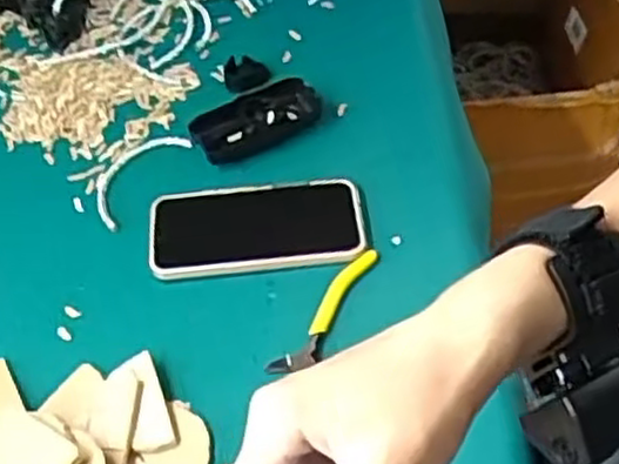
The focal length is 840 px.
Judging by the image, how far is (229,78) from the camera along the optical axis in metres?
0.755

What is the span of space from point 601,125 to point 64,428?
900 mm

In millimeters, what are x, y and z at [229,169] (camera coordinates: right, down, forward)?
(-66, -52, 694)

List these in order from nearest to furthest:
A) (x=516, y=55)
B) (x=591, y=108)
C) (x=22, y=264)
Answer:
1. (x=22, y=264)
2. (x=591, y=108)
3. (x=516, y=55)

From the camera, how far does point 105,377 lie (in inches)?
22.55

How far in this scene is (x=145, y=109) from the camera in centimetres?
75.1

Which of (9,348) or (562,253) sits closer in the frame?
(562,253)

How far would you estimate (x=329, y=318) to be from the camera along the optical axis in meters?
0.594

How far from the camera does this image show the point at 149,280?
635mm

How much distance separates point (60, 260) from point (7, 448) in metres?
0.181

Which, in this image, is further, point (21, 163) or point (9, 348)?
point (21, 163)

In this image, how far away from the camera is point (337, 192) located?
66.8 centimetres

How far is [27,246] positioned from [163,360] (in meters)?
0.166

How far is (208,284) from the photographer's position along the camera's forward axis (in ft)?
2.064

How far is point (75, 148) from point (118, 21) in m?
0.165

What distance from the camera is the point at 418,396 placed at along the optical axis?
287mm

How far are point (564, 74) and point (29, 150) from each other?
1.079 metres

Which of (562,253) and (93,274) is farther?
(93,274)

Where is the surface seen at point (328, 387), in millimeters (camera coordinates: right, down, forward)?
(7, 55, 296)

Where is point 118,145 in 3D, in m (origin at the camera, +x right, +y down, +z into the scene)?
(-0.166, -0.075, 0.725)

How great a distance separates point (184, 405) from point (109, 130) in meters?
0.284

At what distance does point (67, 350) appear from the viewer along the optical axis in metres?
0.601

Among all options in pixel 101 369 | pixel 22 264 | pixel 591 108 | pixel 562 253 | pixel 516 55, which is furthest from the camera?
pixel 516 55
